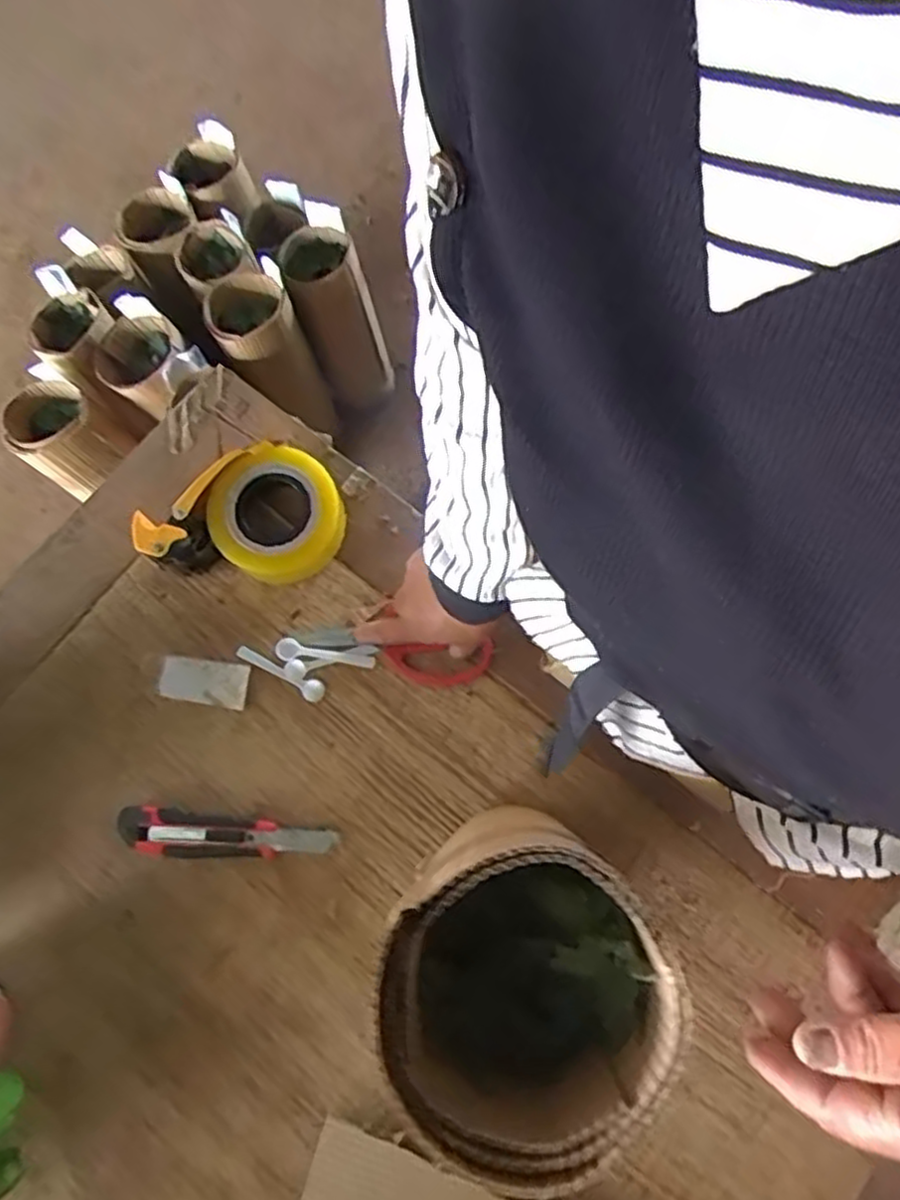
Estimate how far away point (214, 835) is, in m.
0.642
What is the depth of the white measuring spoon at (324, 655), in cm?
70.2
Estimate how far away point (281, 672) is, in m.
0.689
